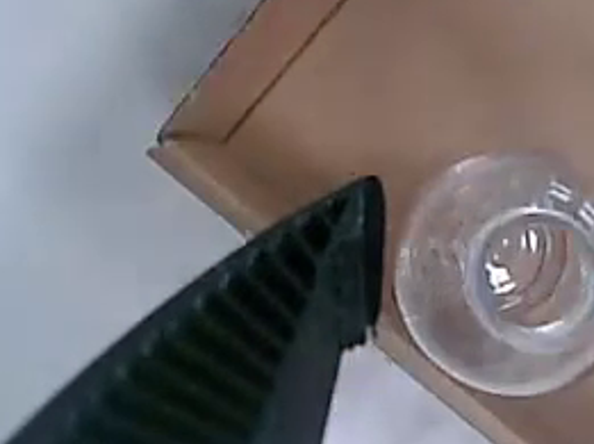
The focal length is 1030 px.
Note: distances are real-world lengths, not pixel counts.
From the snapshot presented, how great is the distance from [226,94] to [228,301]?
121 millimetres

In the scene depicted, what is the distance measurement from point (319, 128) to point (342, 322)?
5.13 inches

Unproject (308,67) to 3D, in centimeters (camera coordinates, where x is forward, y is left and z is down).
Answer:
(25.8, -0.3, -3.9)

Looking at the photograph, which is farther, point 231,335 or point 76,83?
point 76,83

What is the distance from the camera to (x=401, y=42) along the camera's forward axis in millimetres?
257

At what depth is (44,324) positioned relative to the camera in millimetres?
264

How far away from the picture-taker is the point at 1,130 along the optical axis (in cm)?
26.9

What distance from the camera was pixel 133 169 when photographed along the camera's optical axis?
0.264 metres

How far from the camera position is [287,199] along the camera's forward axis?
0.252m

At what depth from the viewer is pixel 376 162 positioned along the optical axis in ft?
0.844

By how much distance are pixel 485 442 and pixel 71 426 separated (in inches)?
6.83

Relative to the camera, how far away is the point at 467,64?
10.13 inches

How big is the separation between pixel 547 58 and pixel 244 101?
7.8 cm

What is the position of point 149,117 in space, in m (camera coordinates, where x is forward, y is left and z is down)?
(0.264, 0.037, -0.026)

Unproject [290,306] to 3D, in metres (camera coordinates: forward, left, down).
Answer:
(0.119, 0.001, 0.009)

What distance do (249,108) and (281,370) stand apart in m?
0.153

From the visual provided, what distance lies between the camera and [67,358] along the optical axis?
0.263 meters

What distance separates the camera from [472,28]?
25.7 centimetres

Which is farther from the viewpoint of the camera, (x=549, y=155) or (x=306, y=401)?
(x=549, y=155)

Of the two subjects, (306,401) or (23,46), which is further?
(23,46)

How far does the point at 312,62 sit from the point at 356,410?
3.36 inches
